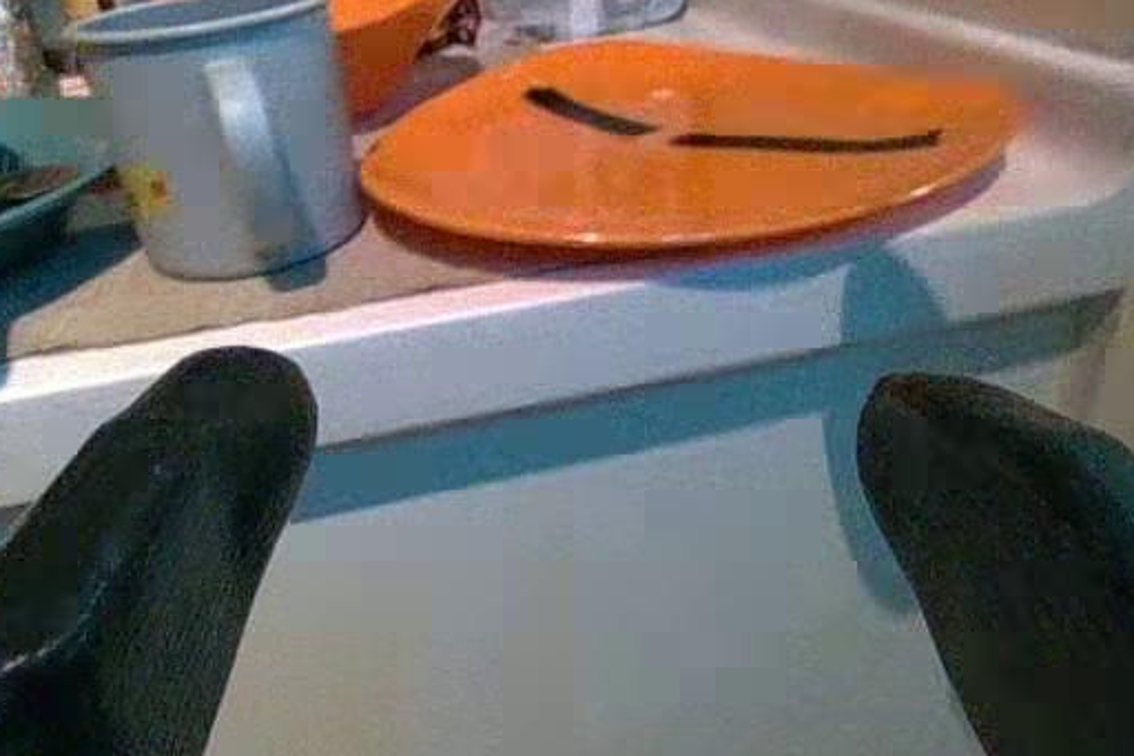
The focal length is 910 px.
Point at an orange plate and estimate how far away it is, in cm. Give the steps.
Pixel: (481, 162)
Edge pixels: (390, 132), (987, 165)
Size in the image = √((987 - 390)² + (165 - 132)²) = 598 px
Real size ≈ 21.3 cm
Depth = focal length × real size / size in the image = 910 × 21.3 / 598 = 32.4 cm
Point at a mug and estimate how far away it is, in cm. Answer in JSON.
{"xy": [220, 80], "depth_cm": 25.0}
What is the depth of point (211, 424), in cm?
7.7
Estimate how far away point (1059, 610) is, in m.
0.07
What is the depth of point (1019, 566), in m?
0.07
